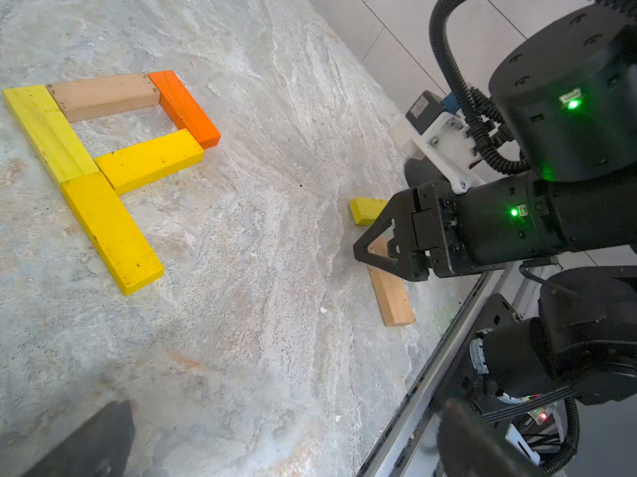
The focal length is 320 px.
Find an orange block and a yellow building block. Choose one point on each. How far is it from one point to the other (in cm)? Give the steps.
Orange block: at (190, 118), depth ≈ 31.9 cm
Yellow building block: at (145, 162), depth ≈ 27.3 cm
Offset across the image ≈ 5.5 cm
Depth offset = 31.9 - 27.3 = 4.6 cm
Distance = √(offset across the image² + depth offset²) = √(5.5² + 4.6²) = 7.2 cm
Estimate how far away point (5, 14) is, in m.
0.299
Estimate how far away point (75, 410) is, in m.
0.188
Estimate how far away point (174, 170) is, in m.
0.292
